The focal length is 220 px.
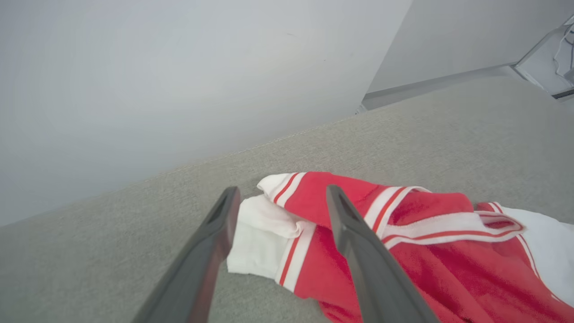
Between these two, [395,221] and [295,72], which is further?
[295,72]

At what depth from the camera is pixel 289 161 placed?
0.847 ft

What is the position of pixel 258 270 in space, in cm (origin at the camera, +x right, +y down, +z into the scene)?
(-2.3, 10.1, 19.0)

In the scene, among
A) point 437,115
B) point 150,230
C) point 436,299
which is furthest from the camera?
point 437,115

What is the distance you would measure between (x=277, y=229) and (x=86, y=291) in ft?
0.551

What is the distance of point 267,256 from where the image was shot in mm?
195

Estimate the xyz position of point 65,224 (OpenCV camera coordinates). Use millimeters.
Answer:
(-213, 67, 204)

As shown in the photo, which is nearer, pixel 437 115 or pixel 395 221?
pixel 395 221

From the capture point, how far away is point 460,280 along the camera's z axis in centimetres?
16.2

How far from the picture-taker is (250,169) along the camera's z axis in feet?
0.819

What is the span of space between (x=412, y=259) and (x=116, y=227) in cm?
26.0

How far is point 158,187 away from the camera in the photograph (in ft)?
0.756

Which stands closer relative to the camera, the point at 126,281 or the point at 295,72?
the point at 126,281

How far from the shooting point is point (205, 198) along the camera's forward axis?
0.740ft

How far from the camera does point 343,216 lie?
85 millimetres

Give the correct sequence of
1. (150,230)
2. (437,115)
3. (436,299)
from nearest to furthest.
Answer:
(436,299) → (150,230) → (437,115)

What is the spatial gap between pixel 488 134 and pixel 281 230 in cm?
32.8

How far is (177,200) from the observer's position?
0.733 ft

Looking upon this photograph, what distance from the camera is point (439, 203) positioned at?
7.00 inches

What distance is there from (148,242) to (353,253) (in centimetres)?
20.0

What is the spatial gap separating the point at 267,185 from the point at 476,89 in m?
0.405

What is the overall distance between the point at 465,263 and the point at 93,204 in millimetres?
338

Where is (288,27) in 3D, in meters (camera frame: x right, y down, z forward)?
(0.004, -0.200, 0.343)
